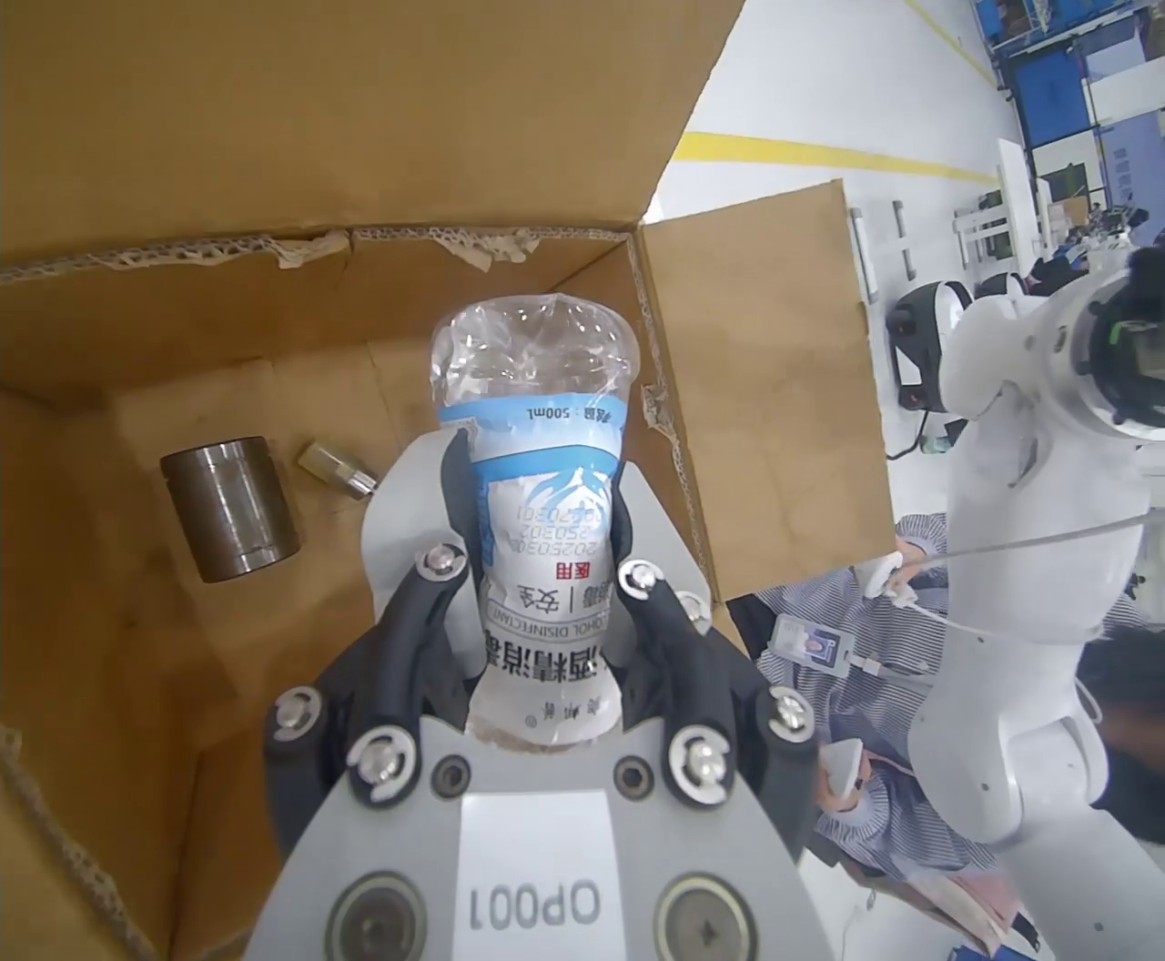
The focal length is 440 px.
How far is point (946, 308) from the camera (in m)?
2.295
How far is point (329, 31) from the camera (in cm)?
10.6
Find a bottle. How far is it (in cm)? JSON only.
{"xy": [535, 375], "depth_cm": 11.8}
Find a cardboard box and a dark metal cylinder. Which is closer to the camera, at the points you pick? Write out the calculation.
Cardboard box: at (277, 131), depth ≈ 12.0 cm
Dark metal cylinder: at (228, 499), depth ≈ 22.2 cm
Comparison: 12.0 < 22.2
Closer to the camera: cardboard box
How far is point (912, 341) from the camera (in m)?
2.376
